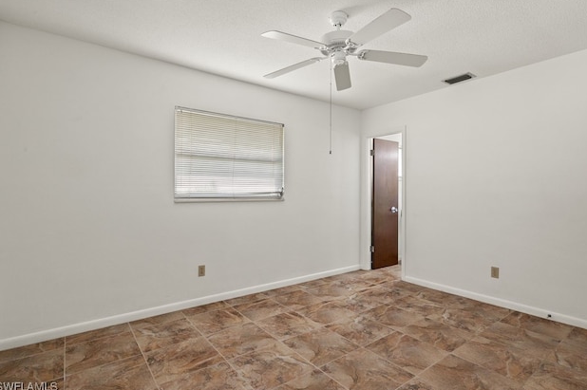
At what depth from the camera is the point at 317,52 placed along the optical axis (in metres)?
2.87

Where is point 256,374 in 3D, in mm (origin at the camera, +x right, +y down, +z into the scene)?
(-239, 1173, 2071)

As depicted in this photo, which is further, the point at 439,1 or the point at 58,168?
the point at 58,168

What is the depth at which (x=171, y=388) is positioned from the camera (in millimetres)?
1919

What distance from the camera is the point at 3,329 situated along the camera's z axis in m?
2.37

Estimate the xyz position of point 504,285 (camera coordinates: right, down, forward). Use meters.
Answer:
(2.18, 0.93, 3.25)

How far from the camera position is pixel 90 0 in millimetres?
2090

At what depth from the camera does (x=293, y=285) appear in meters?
4.01

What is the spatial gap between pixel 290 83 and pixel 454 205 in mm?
2371

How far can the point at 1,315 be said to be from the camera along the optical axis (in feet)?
7.74

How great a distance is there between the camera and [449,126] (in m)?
3.72

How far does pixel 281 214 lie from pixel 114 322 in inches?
79.3

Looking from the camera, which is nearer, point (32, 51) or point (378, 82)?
point (32, 51)

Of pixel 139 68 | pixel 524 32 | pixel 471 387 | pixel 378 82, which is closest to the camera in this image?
pixel 471 387

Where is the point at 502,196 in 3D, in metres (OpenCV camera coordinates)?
(2.17, 0.02, 3.27)

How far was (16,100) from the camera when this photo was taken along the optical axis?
241 centimetres

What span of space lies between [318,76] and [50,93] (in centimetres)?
239

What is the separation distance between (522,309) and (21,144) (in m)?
4.63

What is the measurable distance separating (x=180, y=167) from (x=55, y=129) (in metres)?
1.03

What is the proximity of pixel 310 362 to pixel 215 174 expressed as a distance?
6.79 feet

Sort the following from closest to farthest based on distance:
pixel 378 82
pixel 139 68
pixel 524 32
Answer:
pixel 524 32 → pixel 139 68 → pixel 378 82

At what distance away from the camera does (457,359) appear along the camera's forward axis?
2244mm

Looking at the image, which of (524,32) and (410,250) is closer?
(524,32)
